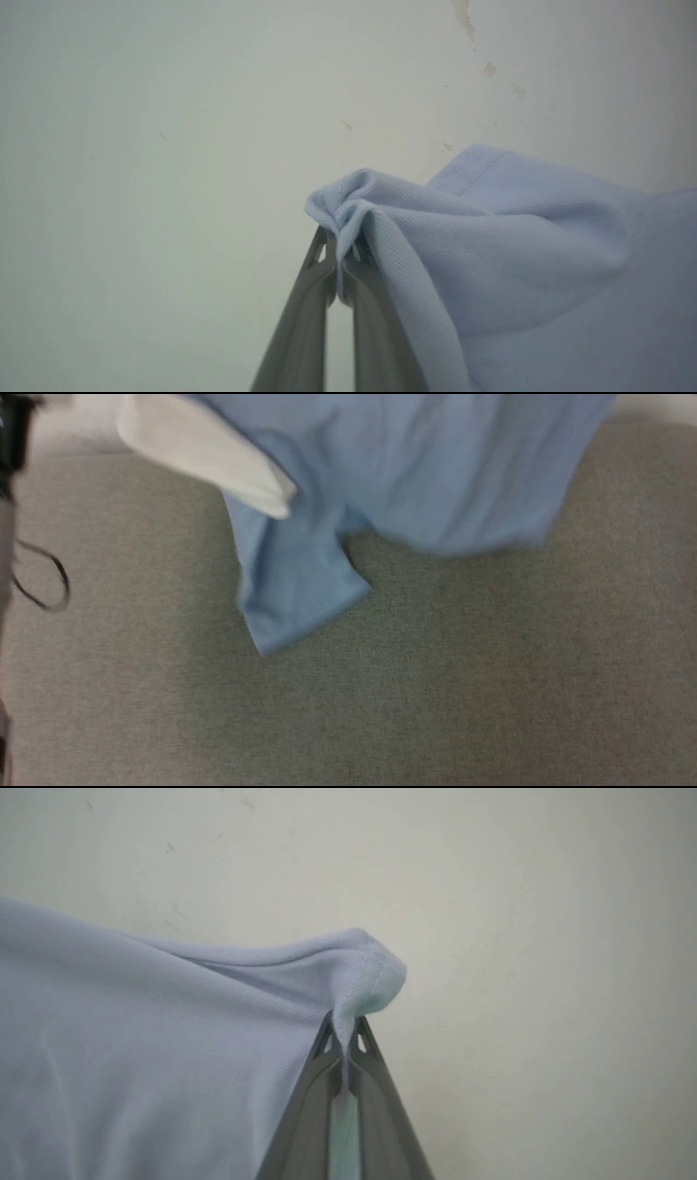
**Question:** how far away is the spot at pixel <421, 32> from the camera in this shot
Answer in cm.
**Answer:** About 34.0 centimetres

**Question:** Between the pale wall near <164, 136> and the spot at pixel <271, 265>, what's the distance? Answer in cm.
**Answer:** About 20.0 centimetres

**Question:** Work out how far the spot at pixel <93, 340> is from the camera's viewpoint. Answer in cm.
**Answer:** About 32.8 centimetres

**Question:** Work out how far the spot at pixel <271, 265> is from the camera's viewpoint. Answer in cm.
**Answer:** About 33.4 centimetres

